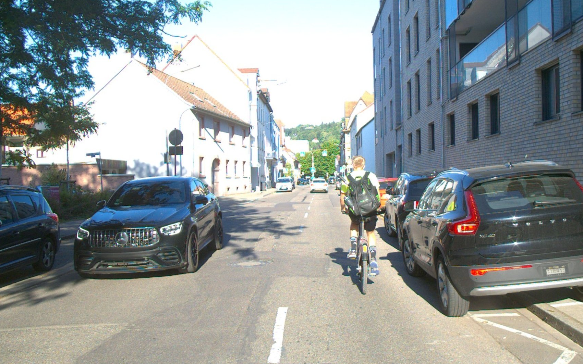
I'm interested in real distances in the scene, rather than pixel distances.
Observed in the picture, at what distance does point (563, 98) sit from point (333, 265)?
632cm

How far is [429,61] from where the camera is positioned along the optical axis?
2630cm

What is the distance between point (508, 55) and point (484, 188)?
10.3m

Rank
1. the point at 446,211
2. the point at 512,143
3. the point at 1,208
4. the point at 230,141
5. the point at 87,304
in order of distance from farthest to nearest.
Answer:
the point at 230,141 → the point at 512,143 → the point at 1,208 → the point at 87,304 → the point at 446,211

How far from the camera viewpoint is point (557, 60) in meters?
12.4

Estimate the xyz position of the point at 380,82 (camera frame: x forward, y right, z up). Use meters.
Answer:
(45.99, 7.42, 7.95)

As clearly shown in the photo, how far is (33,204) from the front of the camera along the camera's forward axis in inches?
396

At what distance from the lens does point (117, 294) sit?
7.88 metres

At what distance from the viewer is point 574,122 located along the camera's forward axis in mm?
11331

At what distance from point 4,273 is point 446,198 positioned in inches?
263

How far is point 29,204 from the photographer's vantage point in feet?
32.8

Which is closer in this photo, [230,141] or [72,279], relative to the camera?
[72,279]

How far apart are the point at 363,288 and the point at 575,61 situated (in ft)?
23.3

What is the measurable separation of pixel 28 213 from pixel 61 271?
49.7 inches

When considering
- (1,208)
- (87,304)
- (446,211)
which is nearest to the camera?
(446,211)

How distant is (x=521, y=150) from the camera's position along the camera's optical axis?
1436 cm

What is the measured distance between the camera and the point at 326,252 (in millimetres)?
11573

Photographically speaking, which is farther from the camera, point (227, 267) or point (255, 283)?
point (227, 267)

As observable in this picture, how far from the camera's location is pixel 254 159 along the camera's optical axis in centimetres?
6011

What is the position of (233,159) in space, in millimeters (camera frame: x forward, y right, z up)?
(52823, -5455, 2081)

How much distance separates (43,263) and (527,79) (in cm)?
1176

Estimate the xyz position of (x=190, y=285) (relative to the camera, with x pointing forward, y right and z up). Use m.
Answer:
(8.26, -1.50, -1.46)

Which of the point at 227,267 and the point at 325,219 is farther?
the point at 325,219
